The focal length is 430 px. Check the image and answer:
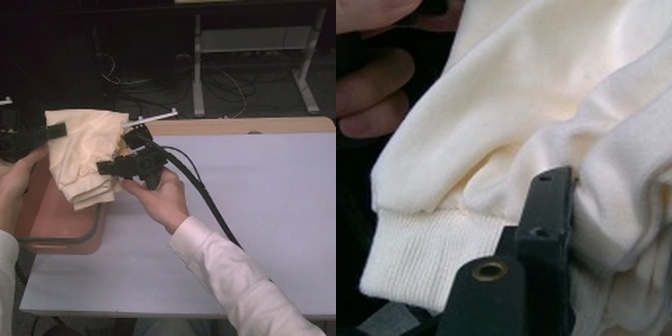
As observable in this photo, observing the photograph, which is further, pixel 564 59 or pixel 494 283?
pixel 564 59

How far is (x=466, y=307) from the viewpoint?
6.4 centimetres

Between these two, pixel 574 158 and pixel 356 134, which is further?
pixel 356 134

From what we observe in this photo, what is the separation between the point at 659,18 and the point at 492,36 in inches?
2.38

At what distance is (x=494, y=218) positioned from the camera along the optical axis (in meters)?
0.135

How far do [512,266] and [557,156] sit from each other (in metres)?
0.041

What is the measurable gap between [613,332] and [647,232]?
2.8 cm

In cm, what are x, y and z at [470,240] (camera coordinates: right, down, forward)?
(-1.0, 2.2, 13.5)

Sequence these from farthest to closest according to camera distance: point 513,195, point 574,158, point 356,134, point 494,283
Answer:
point 356,134 → point 513,195 → point 574,158 → point 494,283

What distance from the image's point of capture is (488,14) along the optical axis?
0.181 m

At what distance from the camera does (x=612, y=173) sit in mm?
83

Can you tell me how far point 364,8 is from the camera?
6.37 inches

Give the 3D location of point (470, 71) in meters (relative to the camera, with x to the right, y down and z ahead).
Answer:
(-0.010, -0.031, 0.141)

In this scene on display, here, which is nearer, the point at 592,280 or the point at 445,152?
the point at 592,280

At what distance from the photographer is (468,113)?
0.459 feet

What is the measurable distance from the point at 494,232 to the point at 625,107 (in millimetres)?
63

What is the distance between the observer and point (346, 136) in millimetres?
216

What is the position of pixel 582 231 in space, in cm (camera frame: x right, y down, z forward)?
(1.6, 1.3, 8.6)

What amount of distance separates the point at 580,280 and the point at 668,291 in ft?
0.067

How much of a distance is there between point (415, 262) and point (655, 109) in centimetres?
9.1

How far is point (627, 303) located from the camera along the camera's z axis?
0.087 metres

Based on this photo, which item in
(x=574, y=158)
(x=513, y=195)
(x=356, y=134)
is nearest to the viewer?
(x=574, y=158)

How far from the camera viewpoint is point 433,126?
0.142 m
